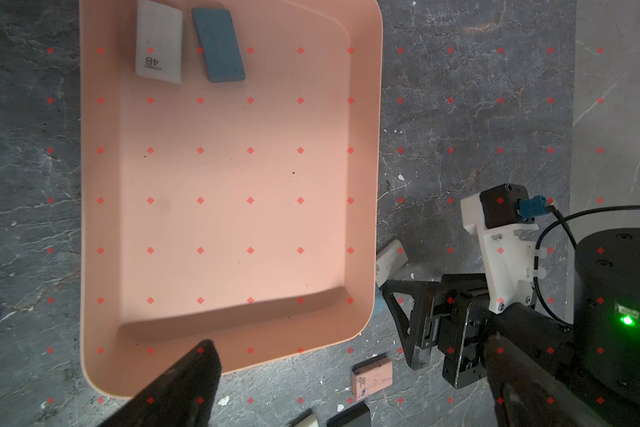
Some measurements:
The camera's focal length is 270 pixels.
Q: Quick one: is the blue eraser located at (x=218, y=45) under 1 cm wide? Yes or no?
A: no
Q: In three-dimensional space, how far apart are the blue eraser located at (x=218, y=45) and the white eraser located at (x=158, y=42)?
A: 3.6 cm
